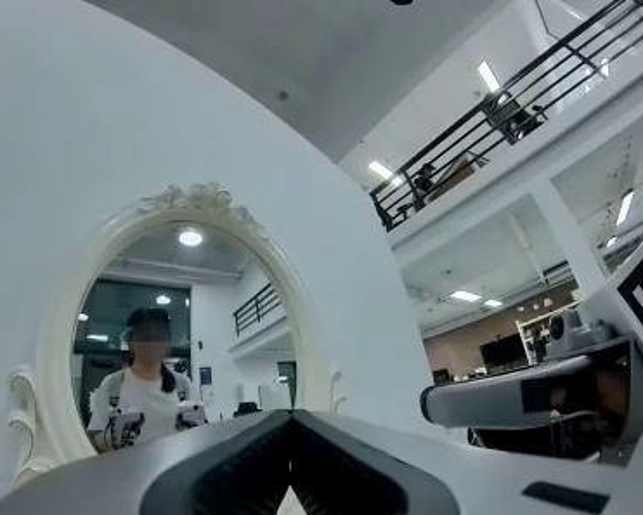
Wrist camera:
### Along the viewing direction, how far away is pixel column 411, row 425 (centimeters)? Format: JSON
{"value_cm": 66.9}

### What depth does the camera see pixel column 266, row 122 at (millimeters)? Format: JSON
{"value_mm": 1114}

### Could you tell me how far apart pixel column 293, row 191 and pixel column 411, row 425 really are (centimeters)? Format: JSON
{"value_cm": 83.7}

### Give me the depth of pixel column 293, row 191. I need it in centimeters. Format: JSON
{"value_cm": 89.6}

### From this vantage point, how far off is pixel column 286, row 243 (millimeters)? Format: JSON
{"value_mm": 706}

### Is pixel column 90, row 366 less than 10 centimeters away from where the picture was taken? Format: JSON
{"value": false}

